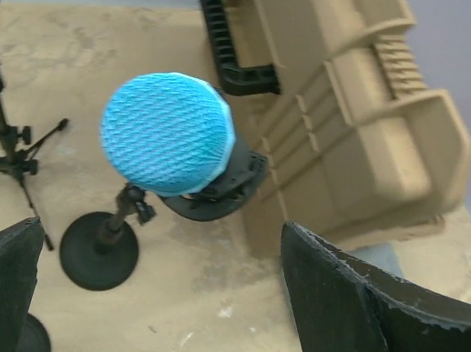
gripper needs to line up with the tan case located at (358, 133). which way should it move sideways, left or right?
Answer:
right
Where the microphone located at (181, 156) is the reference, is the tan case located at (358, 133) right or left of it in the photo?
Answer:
right
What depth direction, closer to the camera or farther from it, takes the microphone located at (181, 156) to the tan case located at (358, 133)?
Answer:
farther
